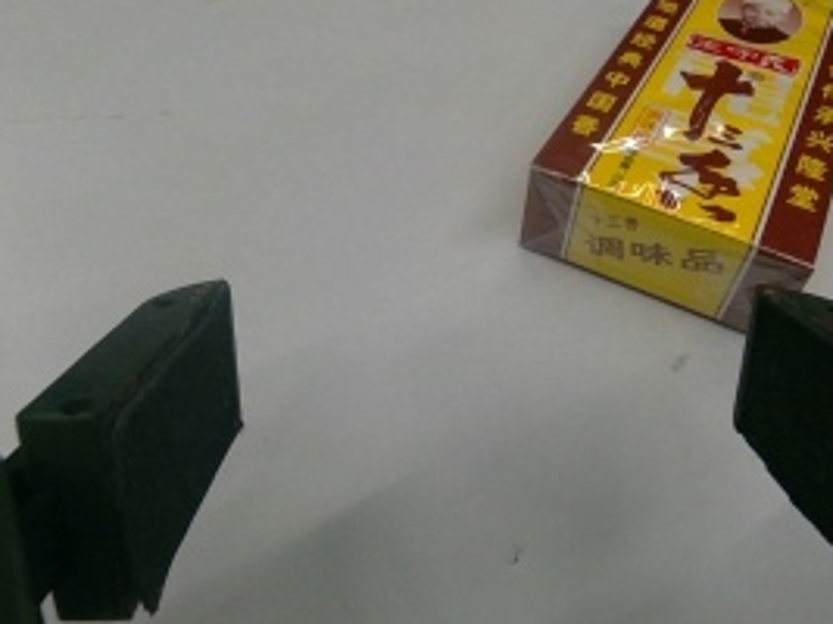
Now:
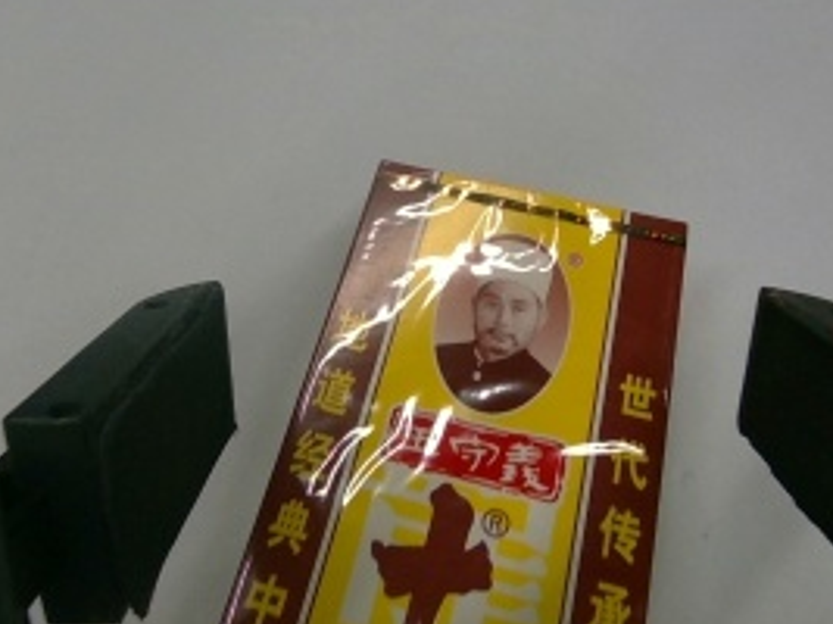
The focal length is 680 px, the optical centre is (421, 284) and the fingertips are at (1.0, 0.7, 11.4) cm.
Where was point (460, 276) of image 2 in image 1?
out of view
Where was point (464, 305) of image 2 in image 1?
[736, 7]
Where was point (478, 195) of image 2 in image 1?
out of view
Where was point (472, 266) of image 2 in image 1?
out of view
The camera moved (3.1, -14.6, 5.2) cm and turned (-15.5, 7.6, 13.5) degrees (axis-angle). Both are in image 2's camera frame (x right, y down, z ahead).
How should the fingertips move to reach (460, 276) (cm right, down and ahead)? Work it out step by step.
In image 1: out of view, so can't triangulate
Depth ≈ 11.9 cm
Right of the camera = (x − centre x) × depth / focal length = (460 − 421) × 11.9 / 680 = 0.7 cm
Down from the camera = (y − centre y) × depth / focal length = (276 − 284) × 11.9 / 680 = -0.1 cm
From the fingertips = (right, down, depth) − fingertips = (0.7, -0.1, 11.9) − (1.0, 0.7, 11.4) = (-0.3, -0.8, 0.5) cm
Between the fingers? maybe
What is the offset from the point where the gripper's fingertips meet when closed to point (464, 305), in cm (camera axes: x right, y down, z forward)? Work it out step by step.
In image 1: (736, 7)
Lens distortion: small
Corrected for the turn = (736, 7) rotated by (15.5, -7.6, -13.5) degrees = (574, -287)
Parallax in y = -287 − 305 = -592 px
Pixels from centre = -287 − 284 = -571 px
Depth = (focal length × move down − pixels from centre × move ahead) / parallax = (680 × (-14.6) − (-571) × 5.2) / (-592) = (-9928 − (-2969.2)) / (-592) = -6958.8 / (-592) = 11.8 cm
Right of the camera = (x − centre x) × depth / focal length = (464 − 421) × 11.8 / 680 = 0.7 cm
Down from the camera = (y − centre y) × depth / focal length = (305 − 284) × 11.8 / 680 = 0.4 cm
From the fingertips = (right, down, depth) − fingertips = (0.7, 0.4, 11.8) − (1.0, 0.7, 11.4) = (-0.3, -0.3, 0.4) cm
Between the fingers? maybe
